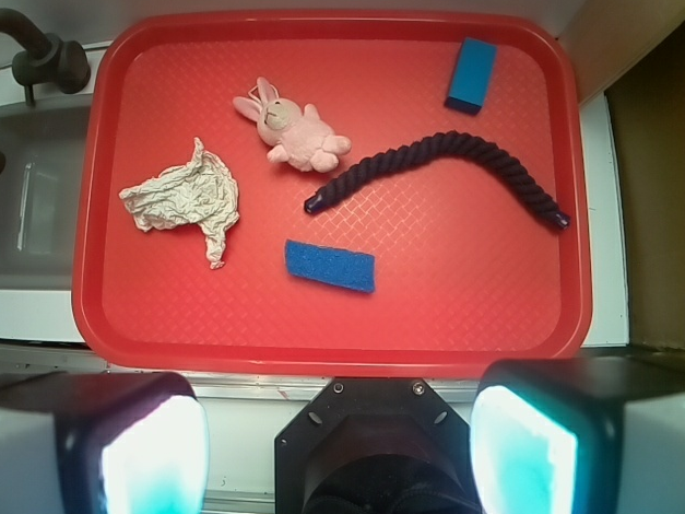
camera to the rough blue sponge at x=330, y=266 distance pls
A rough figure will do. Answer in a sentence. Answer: From where the picture was taken, the rough blue sponge at x=330, y=266 is about 270 millimetres away.
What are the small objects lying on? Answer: They are lying on a red tray.
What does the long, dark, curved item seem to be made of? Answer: It seems to be made of twisted cord.
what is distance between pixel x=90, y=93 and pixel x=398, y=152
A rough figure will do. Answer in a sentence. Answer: From pixel x=90, y=93 to pixel x=398, y=152 it is 277 millimetres.
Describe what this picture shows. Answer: A red tray beside a sink holds a pink plush bunny, a crumpled pale sheet, a dark piece of rope, a blue block and a blue sponge, with a gripper at the bottom edge of the view.
